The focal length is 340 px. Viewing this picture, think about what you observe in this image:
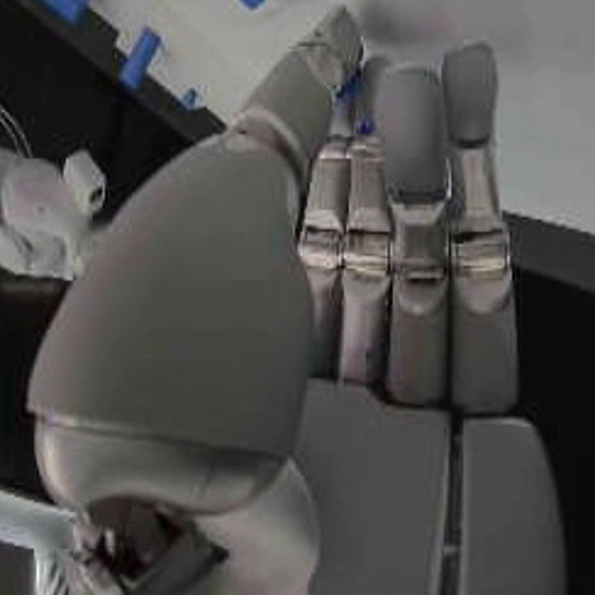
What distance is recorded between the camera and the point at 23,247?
12.90 inches

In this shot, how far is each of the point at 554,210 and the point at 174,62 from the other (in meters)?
0.28

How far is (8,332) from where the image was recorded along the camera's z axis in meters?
0.82

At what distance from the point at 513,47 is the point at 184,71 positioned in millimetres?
250

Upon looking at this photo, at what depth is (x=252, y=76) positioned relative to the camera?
0.20m

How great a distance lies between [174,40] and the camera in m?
0.19

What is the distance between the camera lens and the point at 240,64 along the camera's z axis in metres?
0.19

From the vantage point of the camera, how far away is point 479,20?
0.08m

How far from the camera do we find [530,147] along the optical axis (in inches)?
4.71

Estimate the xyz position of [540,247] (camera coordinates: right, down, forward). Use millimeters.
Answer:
(190, -19, 220)

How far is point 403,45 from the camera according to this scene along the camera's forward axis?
108 mm

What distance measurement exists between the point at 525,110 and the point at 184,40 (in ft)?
0.69

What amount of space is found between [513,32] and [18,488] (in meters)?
1.96

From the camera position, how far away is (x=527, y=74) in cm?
8.8

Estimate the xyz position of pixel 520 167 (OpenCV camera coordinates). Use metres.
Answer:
(0.111, -0.044, 0.136)

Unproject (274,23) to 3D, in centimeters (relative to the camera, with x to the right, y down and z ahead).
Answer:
(-1.0, -10.5, 13.5)

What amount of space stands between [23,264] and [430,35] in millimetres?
456
